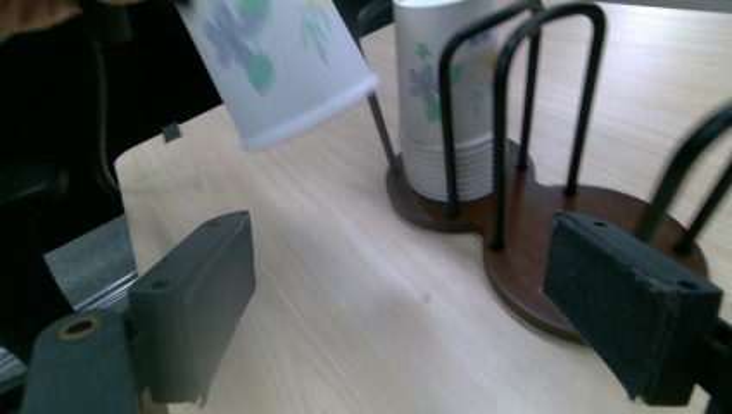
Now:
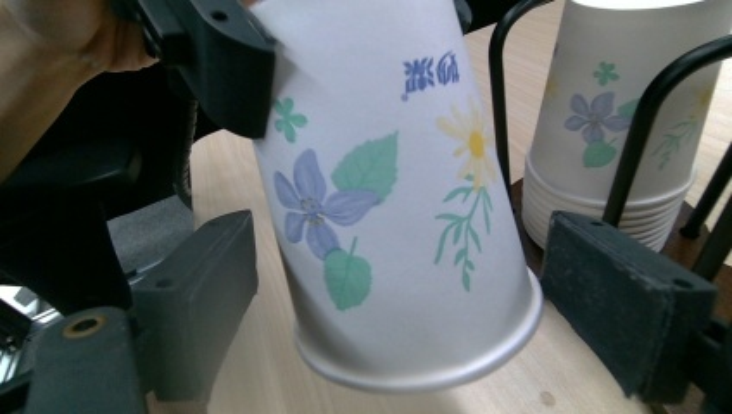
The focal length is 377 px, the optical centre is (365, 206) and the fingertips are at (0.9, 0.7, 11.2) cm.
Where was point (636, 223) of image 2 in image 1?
[471, 160]
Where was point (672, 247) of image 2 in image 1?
[511, 182]
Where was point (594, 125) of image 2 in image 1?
[426, 89]
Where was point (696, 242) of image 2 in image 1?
[526, 174]
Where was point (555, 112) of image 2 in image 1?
[402, 84]
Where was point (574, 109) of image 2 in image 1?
[412, 80]
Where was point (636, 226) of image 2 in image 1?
[473, 163]
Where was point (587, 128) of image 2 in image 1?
[423, 93]
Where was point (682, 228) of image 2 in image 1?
[517, 164]
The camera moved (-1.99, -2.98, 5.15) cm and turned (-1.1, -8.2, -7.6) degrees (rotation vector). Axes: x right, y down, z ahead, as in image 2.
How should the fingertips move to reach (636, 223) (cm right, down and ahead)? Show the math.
In image 1: (471, 160)
Lens distortion: small
Without the rotation = (471, 160) rotated by (1.1, 8.2, 7.6) degrees = (538, 169)
Disparity in x = 538 - 636 = -98 px
Pixels from centre = 538 - 365 = 173 px
Depth = (focal length * move right - pixels from centre * move ahead) / disparity = (377 * (-1.99) - 173 * 5.15) / (-98) = (-750.23 - 890.95) / (-98) = -1641.18 / (-98) = 16.7 cm
Right of the camera ≈ 12.2 cm
Down from the camera ≈ 0.8 cm
Offset = (right, down, depth) - fingertips = (12.2, 0.8, 16.7) - (0.9, 0.7, 11.2) = (11.3, 0.1, 5.5) cm
Between the fingers? no
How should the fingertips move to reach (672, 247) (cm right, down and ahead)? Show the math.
In image 1: (511, 182)
Lens distortion: small
Without the rotation = (511, 182) rotated by (1.1, 8.2, 7.6) degrees = (580, 197)
Disparity in x = 580 - 672 = -92 px
Pixels from centre = 580 - 365 = 215 px
Depth = (focal length * move right - pixels from centre * move ahead) / disparity = (377 * (-1.99) - 215 * 5.15) / (-92) = (-750.23 - 1107.25) / (-92) = -1857.48 / (-92) = 20.2 cm
Right of the camera ≈ 16.7 cm
Down from the camera ≈ 2.2 cm
Offset = (right, down, depth) - fingertips = (16.7, 2.2, 20.2) - (0.9, 0.7, 11.2) = (15.8, 1.5, 9.0) cm
Between the fingers? no
